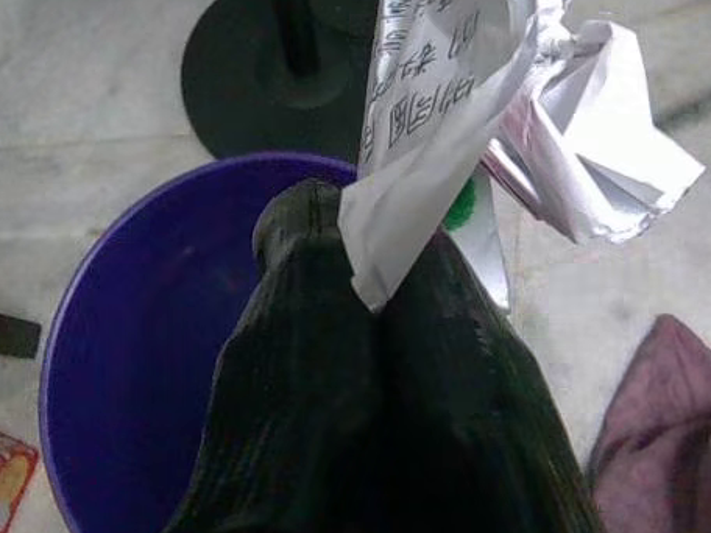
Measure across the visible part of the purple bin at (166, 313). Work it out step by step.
Real size: about 22.1 cm
Edge pixels: (61, 512), (250, 157)
Size in the image = sqrt((250 - 61)^2 + (512 - 157)^2) = 402 px
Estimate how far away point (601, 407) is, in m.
0.58
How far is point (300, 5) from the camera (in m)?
0.60
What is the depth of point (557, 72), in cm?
8.5
